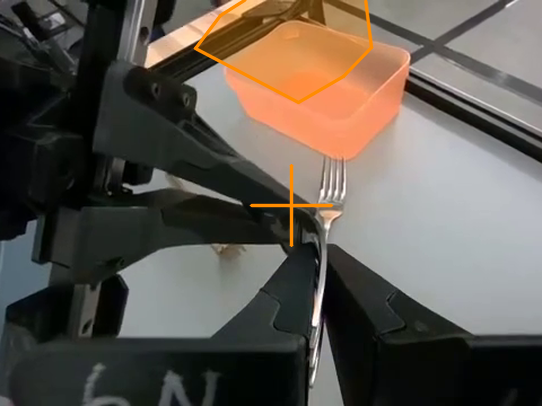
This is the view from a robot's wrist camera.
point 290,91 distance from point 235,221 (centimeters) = 38.7
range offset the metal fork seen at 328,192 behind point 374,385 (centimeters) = 30.5
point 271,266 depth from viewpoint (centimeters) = 34.1
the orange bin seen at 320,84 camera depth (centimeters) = 47.8
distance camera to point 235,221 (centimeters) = 13.3
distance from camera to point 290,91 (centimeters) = 48.5
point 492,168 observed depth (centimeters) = 34.2
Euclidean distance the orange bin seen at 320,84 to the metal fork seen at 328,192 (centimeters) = 18.2
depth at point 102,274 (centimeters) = 13.4
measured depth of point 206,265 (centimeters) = 36.0
